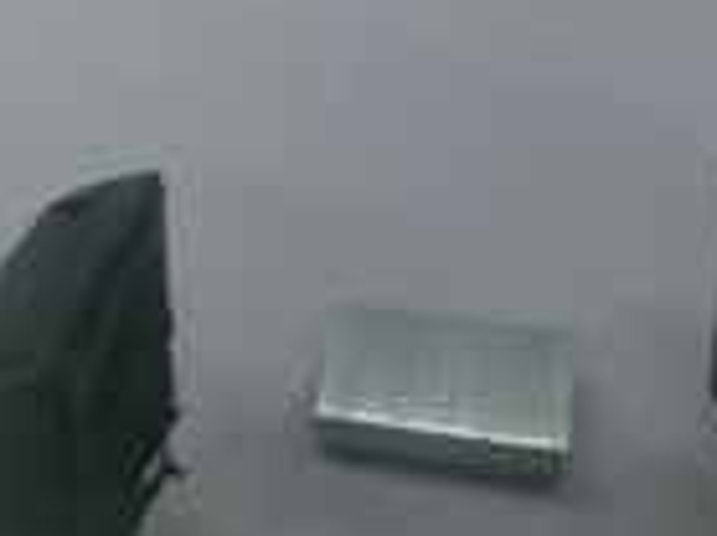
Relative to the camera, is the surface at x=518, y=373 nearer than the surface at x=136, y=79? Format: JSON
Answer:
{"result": true}
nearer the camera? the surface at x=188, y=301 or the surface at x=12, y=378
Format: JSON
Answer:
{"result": "surface at x=12, y=378"}
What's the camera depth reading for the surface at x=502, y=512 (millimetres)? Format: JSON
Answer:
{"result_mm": 109}
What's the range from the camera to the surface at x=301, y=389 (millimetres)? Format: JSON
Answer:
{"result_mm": 116}
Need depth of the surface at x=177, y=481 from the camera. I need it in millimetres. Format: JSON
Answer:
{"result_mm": 112}
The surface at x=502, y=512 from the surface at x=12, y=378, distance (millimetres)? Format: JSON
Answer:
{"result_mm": 57}
